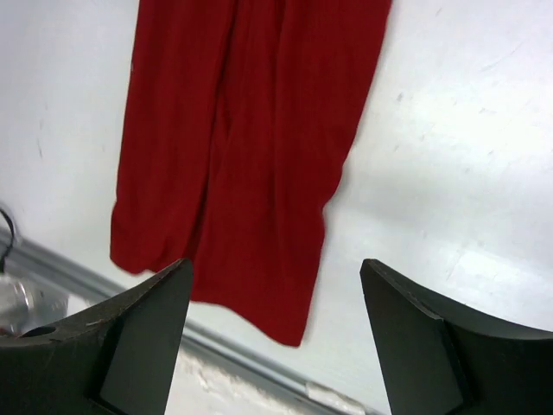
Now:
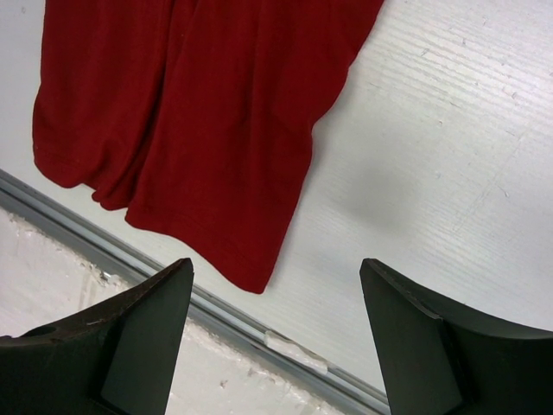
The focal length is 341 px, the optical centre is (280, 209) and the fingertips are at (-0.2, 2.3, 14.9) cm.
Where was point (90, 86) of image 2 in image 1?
[153, 197]
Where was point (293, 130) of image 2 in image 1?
[308, 214]
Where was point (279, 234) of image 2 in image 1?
[307, 294]
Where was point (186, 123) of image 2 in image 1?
[227, 217]
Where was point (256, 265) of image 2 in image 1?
[290, 321]
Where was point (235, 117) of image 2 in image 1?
[263, 209]
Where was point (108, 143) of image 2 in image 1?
[167, 237]
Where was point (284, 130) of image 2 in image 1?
[301, 214]
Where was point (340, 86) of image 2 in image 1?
[338, 177]
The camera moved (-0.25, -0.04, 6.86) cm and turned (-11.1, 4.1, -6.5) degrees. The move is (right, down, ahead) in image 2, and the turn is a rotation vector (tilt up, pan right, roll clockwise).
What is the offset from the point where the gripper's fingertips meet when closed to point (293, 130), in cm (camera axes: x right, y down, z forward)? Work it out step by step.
In image 1: (308, 214)
Lens distortion: small
With the camera's turn undone = (308, 214) rotated by (11.1, -4.1, 6.5) degrees = (287, 149)
Disparity in y = 149 - 130 = 19 px
Pixels from centre = 149 - 209 = -60 px
Depth = (focal length · move down - pixels from centre · move ahead) / disparity = (341 · (-0.04) - (-60) · 6.86) / 19 = (-13.64 - (-411.6)) / 19 = 397.96 / 19 = 20.9 cm
Right of the camera = (x - centre x) · depth / focal length = (293 - 280) · 20.9 / 341 = 0.8 cm
Down from the camera = (y - centre y) · depth / focal length = (130 - 209) · 20.9 / 341 = -4.8 cm
Offset = (right, down, depth) - fingertips = (0.8, -4.8, 20.9) - (-0.2, 2.3, 14.9) = (1.0, -7.1, 6.0) cm
Between the fingers? no
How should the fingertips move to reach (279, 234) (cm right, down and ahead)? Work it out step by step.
In image 1: (307, 294)
Lens distortion: small
With the camera's turn undone = (307, 294) rotated by (11.1, -4.1, 6.5) degrees = (276, 227)
Disparity in y = 227 - 234 = -7 px, too small to triangulate
Depth ≈ 24.7 cm
Right of the camera = (x - centre x) · depth / focal length = (279 - 280) · 24.7 / 341 = -0.1 cm
Down from the camera = (y - centre y) · depth / focal length = (234 - 209) · 24.7 / 341 = 1.8 cm
Offset = (right, down, depth) - fingertips = (-0.1, 1.8, 24.7) - (-0.2, 2.3, 14.9) = (0.1, -0.5, 9.8) cm
Between the fingers? no
